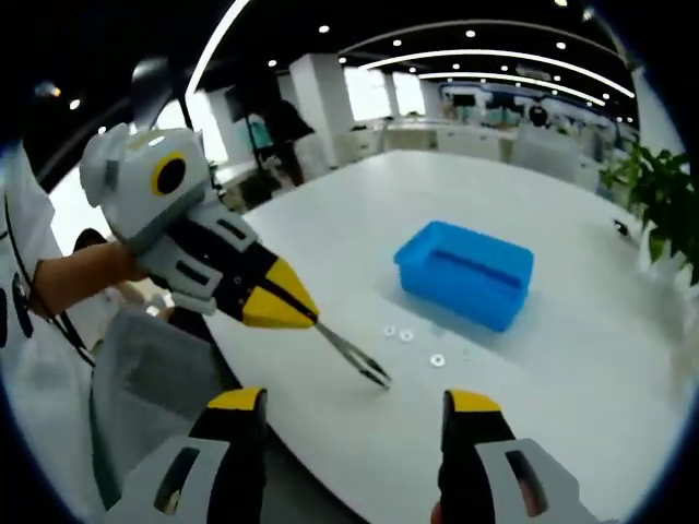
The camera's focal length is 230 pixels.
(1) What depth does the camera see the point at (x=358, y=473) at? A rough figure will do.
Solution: roughly 6 inches
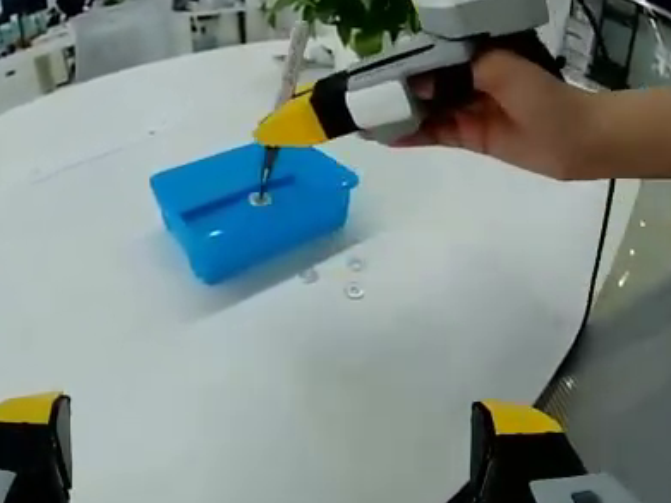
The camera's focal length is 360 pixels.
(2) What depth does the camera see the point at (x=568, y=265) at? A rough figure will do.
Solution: roughly 14 inches
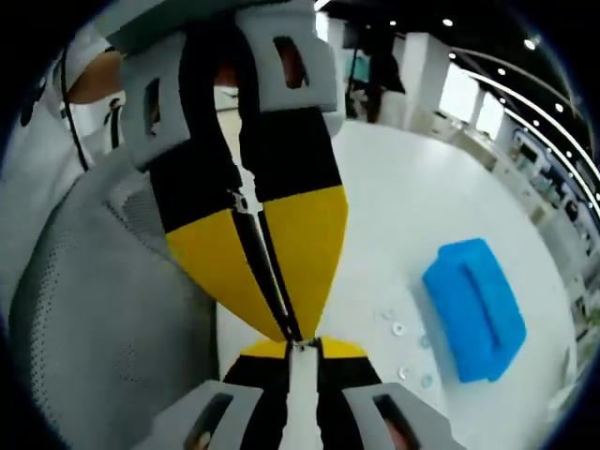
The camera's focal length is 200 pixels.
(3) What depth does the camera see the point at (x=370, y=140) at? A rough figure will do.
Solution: roughly 20 inches
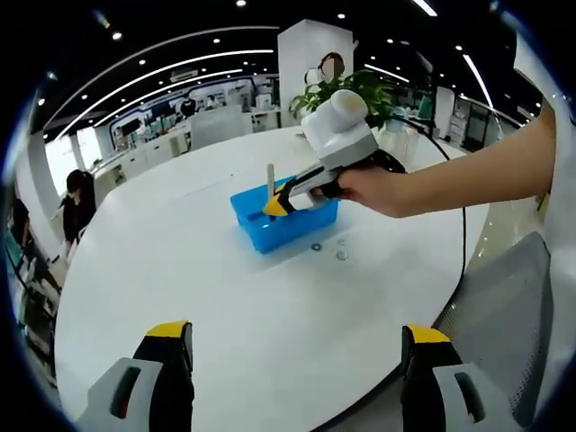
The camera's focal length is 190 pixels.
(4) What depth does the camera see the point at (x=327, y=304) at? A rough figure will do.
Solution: roughly 9 inches
